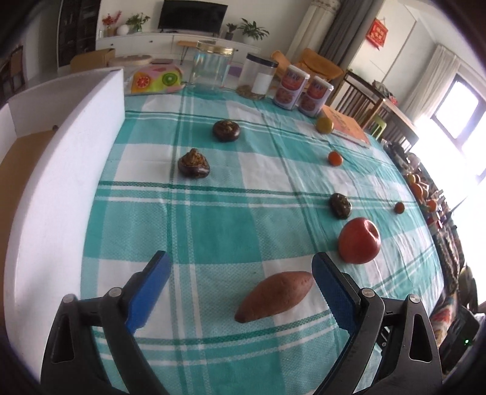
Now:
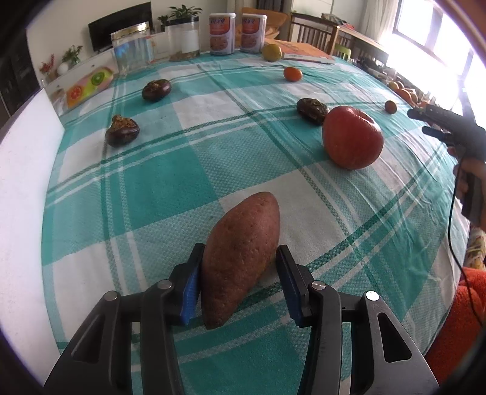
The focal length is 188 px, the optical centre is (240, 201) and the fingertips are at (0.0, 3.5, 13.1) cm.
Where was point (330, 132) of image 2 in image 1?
[346, 236]
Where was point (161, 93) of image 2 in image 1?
[230, 137]
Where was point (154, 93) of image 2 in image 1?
[225, 135]
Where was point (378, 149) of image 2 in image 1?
[372, 256]
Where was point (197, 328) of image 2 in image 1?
[227, 342]
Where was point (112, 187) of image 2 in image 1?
[178, 217]
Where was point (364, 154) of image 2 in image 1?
[362, 258]
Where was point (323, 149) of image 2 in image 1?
[337, 242]
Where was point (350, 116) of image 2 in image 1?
[365, 231]
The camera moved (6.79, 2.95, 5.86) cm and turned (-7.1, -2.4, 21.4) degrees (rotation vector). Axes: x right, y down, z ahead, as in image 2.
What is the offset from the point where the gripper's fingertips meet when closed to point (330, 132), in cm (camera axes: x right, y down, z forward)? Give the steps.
In image 1: (346, 236)
Lens distortion: too large to triangulate
Depth ≈ 15.3 cm
Right of the camera ≈ 8.4 cm
Down from the camera ≈ -6.5 cm
From the fingertips = (right, down, depth) - fingertips = (8.4, -6.5, 15.3) - (0.0, 3.5, 13.1) = (8.4, -10.0, 2.2) cm
Between the fingers? no
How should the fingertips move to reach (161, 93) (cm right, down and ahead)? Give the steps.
In image 1: (230, 137)
Lens distortion: too large to triangulate
Depth ≈ 22.1 cm
Right of the camera ≈ -11.5 cm
Down from the camera ≈ -15.6 cm
From the fingertips = (right, down, depth) - fingertips = (-11.5, -15.6, 22.1) - (0.0, 3.5, 13.1) = (-11.5, -19.1, 9.0) cm
Between the fingers? no
